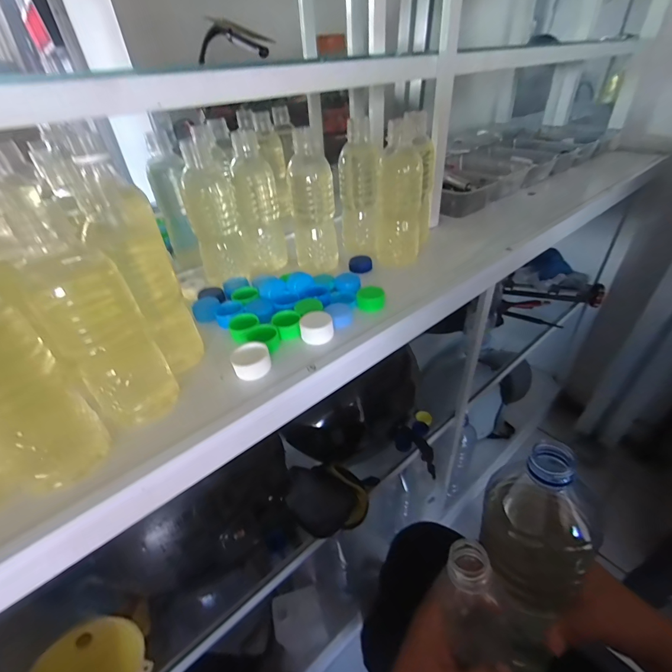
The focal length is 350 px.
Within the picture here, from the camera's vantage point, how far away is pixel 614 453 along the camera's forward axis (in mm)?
1012

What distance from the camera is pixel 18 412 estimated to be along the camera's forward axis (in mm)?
219

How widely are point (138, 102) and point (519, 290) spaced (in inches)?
40.57

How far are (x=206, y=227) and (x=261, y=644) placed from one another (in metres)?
0.820

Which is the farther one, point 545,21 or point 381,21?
point 545,21

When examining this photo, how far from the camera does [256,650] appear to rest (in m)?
0.710

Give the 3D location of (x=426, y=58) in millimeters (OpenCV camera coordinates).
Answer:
(112, -342, 432)

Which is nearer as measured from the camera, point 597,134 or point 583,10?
point 583,10

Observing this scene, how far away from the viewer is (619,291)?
101.8cm

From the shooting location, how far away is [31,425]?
228mm

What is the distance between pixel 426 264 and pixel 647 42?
0.724 metres

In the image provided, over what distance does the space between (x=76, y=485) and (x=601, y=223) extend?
4.025ft

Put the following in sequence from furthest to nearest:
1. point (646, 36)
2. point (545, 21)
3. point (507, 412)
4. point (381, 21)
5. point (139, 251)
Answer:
1. point (507, 412)
2. point (545, 21)
3. point (646, 36)
4. point (381, 21)
5. point (139, 251)

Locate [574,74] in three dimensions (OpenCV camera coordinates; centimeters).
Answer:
(55.0, -60.1, 80.7)

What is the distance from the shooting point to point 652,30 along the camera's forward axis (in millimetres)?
703

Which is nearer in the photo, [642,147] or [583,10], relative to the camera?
[583,10]

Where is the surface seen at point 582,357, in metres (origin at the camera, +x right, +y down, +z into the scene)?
(0.828, 0.072, 1.175)

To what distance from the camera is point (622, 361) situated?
111.3cm

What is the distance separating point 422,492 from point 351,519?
0.293 meters

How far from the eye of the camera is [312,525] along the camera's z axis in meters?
0.561

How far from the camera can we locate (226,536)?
17.33 inches

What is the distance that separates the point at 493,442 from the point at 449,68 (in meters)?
0.962

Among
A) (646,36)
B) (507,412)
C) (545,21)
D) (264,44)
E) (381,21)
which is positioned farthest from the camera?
(507,412)
